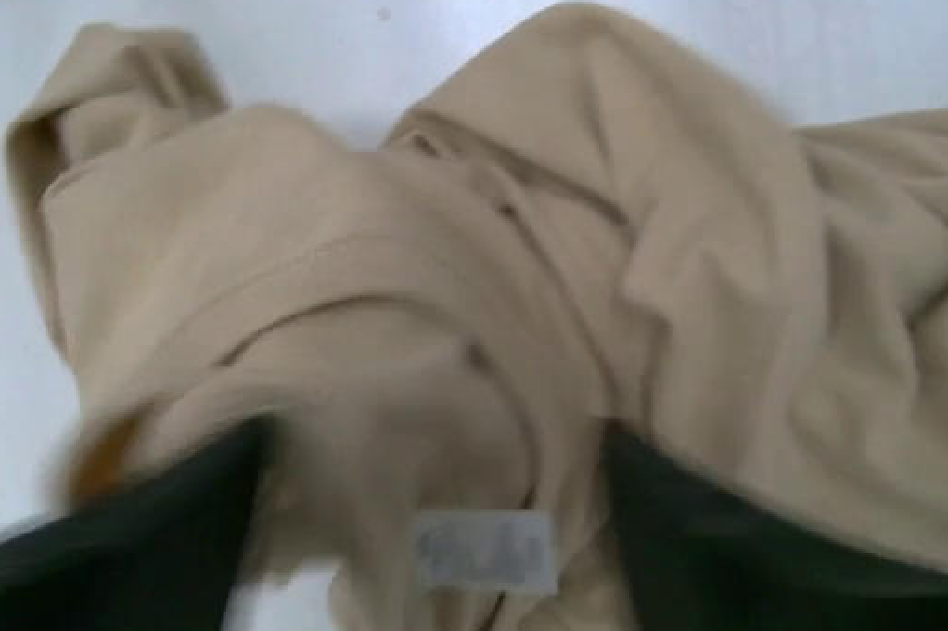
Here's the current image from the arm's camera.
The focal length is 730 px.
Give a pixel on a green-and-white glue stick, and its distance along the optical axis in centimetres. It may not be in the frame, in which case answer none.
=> none
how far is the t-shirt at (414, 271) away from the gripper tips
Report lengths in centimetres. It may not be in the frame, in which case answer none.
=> Around 4.2 centimetres to the t-shirt at (414, 271).
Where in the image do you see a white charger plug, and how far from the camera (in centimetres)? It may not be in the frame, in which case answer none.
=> none
